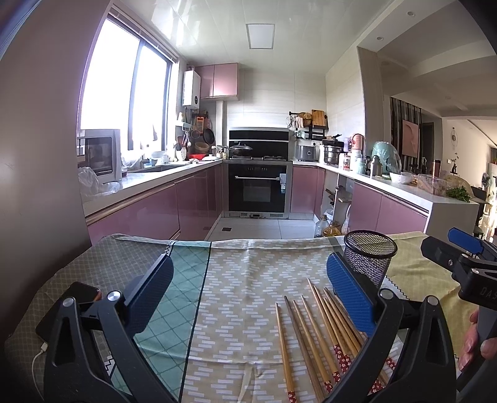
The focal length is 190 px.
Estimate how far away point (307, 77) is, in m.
2.518
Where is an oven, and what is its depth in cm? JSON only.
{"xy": [259, 186], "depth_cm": 248.4}
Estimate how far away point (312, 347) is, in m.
0.168
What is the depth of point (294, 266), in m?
0.349
